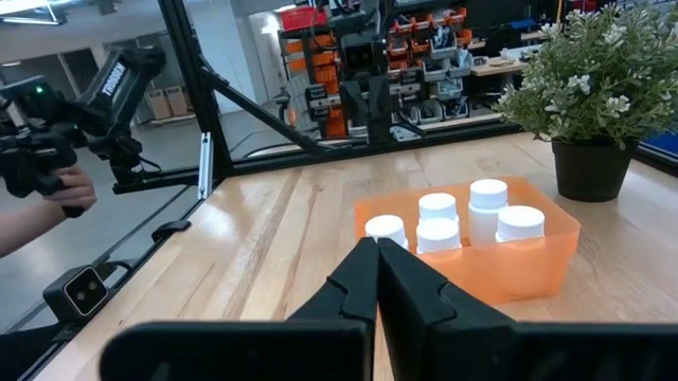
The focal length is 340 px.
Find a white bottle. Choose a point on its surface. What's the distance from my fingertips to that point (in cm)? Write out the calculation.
Where the fingertips would meet: pixel (373, 250), depth ≈ 10.9 cm
White bottle: pixel (439, 237), depth ≈ 28.2 cm
Forward = object depth - fingertip depth = 28.2 - 10.9 = 17.3 cm
Right of the fingertips ≈ 7.1 cm
Down from the fingertips ≈ 1.9 cm
Straight-line distance = √(forward² + right² + down²) = √(17.3² + 7.1² + 1.9²) = 18.8 cm
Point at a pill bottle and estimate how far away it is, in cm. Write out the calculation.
Location: (436, 204)
Opposite edges: (420, 208), (456, 208)
Span in pixels = 456 - 420 = 36 px
Actual span ≈ 3.2 cm
Distance from the camera = focal length · actual span / span in pixels = 340 · 3.2 / 36 = 30.2 cm
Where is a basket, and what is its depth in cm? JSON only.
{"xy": [510, 271], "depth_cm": 27.5}
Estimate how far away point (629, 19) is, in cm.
33.9
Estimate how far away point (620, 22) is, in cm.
33.9
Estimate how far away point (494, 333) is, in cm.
3.8
